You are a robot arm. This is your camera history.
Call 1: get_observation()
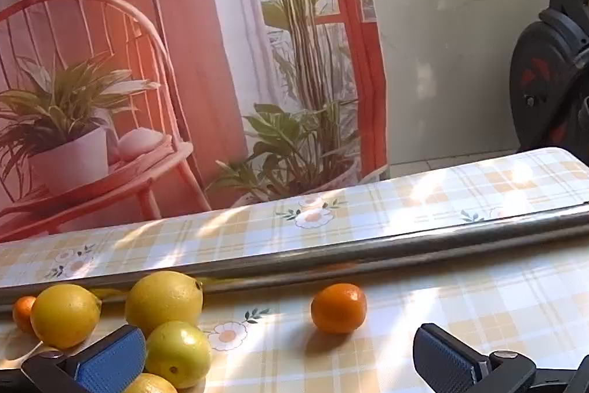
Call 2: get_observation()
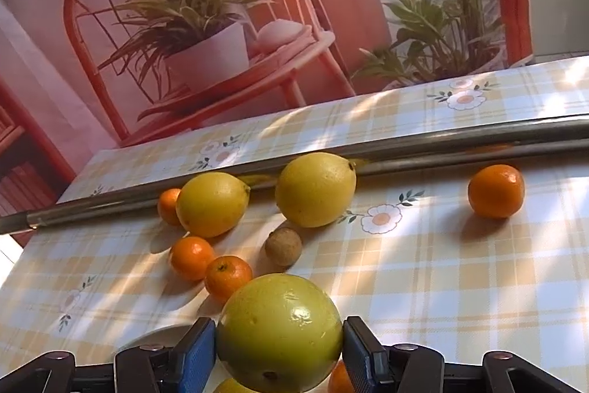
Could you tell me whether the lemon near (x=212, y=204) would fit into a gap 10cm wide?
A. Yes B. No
A
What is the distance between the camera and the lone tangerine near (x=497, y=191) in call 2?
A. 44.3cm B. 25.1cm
B
